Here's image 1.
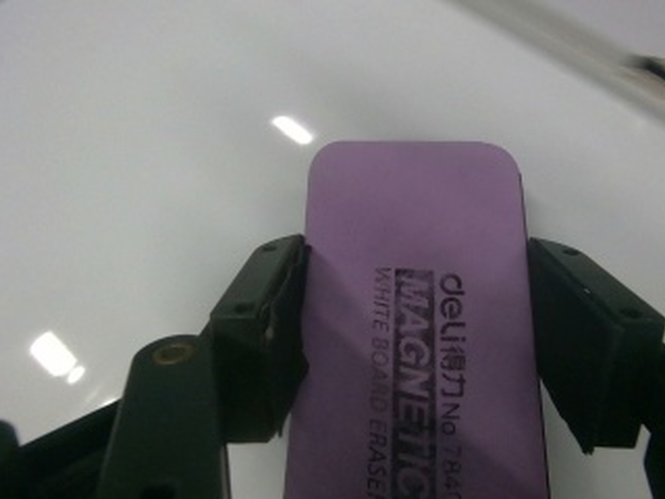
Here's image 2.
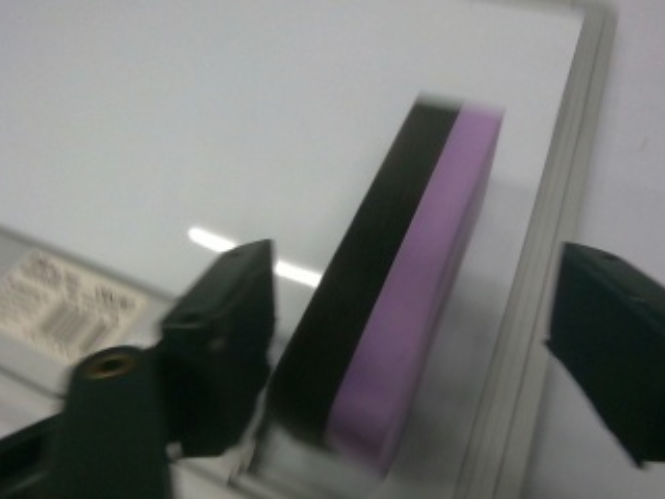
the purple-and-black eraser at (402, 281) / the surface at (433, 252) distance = 1.2 cm
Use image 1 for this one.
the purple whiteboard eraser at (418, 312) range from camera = 8.3 cm
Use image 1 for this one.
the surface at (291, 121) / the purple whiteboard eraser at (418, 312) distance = 8.8 cm
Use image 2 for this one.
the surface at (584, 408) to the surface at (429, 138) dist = 10.2 cm
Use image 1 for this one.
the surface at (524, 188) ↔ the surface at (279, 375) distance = 9.6 cm
